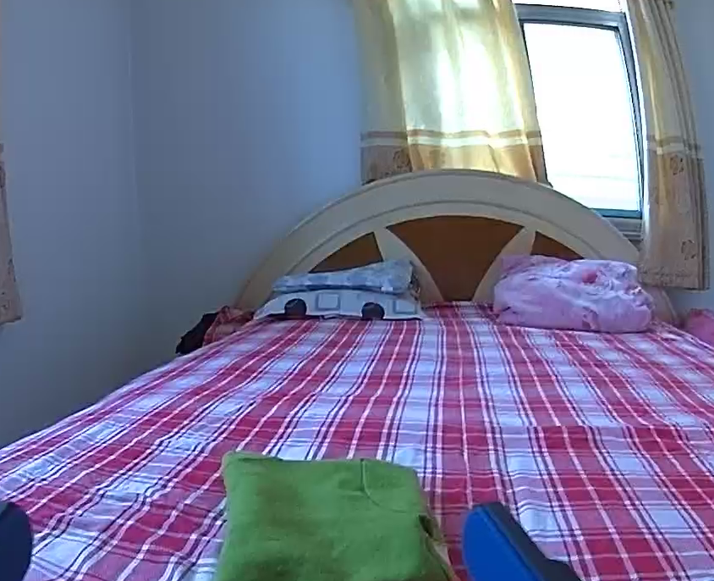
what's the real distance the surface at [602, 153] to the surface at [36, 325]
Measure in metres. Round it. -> 2.4 m
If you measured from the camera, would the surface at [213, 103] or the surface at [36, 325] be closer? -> the surface at [36, 325]
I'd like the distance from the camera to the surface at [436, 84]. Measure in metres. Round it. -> 2.0 m
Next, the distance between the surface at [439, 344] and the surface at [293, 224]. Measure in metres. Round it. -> 1.0 m
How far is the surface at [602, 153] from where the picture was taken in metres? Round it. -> 2.0 m
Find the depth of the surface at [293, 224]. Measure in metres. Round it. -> 2.2 m
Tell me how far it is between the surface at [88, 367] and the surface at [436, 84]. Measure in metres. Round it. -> 1.8 m
